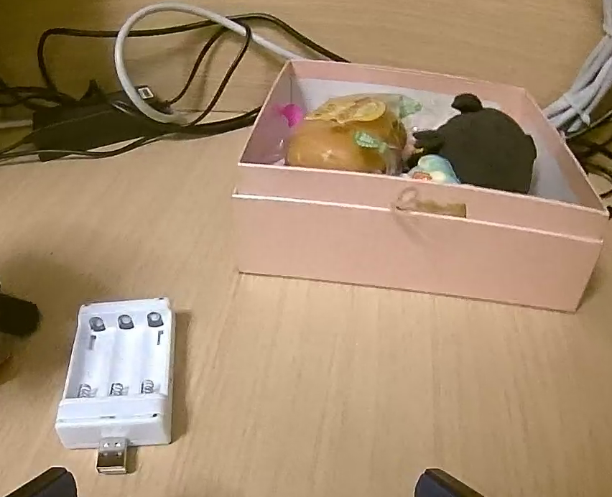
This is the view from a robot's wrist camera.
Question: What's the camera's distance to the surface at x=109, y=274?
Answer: 30.1 cm.

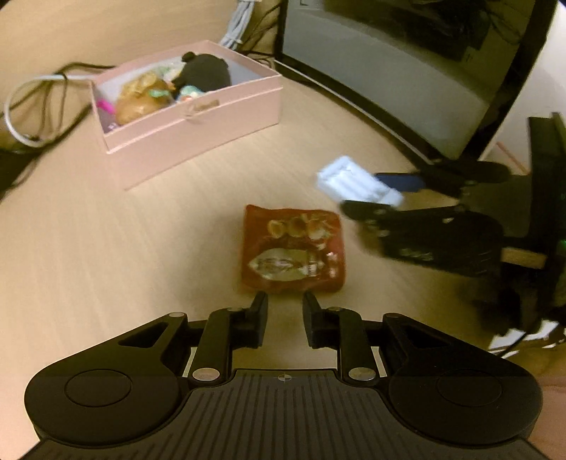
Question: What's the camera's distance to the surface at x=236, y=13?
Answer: 31.3 cm.

